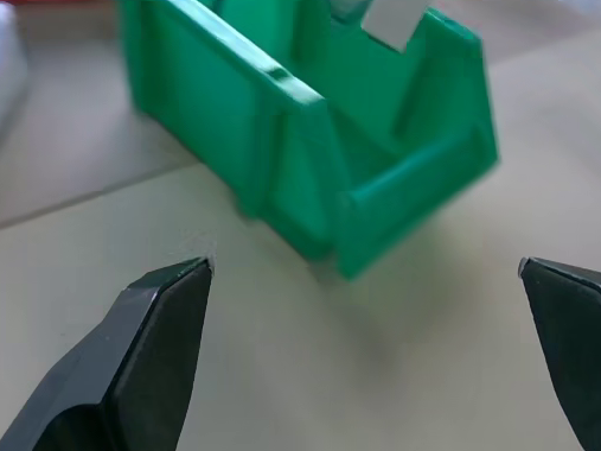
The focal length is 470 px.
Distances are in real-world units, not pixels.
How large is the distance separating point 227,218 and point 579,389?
16.8 cm

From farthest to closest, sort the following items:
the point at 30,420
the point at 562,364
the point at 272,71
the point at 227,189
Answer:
1. the point at 227,189
2. the point at 272,71
3. the point at 562,364
4. the point at 30,420

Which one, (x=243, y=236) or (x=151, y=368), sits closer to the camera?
(x=151, y=368)

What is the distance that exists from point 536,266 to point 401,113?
16.5 centimetres

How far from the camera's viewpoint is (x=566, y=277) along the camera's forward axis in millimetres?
85

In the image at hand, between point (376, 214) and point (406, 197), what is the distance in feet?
0.06

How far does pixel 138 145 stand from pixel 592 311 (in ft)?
0.71

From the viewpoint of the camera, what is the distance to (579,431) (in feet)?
0.25

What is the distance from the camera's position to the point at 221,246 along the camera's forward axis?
0.21 metres

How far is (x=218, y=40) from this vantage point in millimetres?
178

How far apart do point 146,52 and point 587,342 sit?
0.701 ft

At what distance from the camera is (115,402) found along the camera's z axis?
0.199ft

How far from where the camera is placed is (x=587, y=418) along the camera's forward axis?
75 mm

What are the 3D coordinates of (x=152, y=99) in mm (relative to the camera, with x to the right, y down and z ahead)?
(-74, -63, 242)

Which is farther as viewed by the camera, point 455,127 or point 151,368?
point 455,127

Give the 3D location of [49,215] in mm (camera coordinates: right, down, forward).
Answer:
(-105, -4, 203)

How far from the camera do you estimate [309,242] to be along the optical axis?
0.20 m

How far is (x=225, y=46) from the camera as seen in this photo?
0.18m

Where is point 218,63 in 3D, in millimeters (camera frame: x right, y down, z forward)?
(-32, -64, 191)

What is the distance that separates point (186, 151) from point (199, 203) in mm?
35

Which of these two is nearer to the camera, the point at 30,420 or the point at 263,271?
the point at 30,420

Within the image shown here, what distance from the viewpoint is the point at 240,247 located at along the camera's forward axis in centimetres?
21.0

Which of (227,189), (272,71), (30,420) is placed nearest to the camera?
(30,420)
